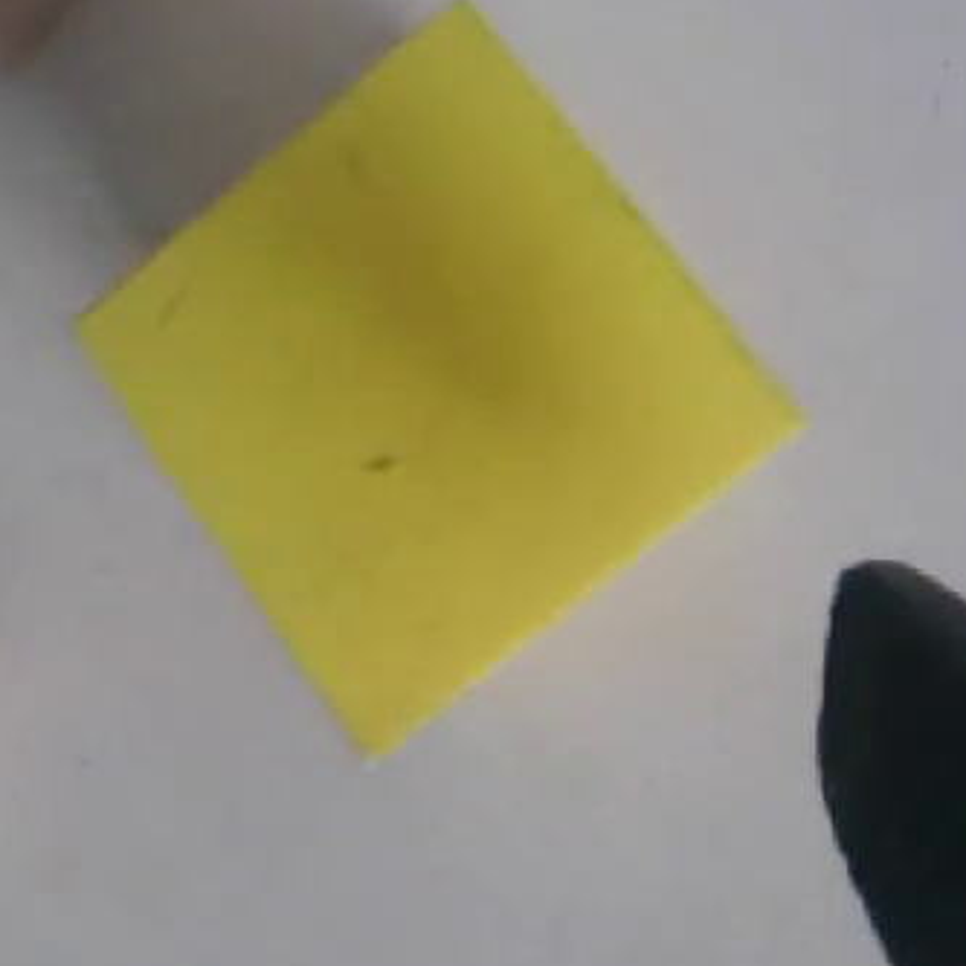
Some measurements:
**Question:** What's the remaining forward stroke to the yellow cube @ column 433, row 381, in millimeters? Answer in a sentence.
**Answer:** Looking down the gripper's axis, the fingertips are behind the yellow cube @ column 433, row 381 by 45 millimeters.

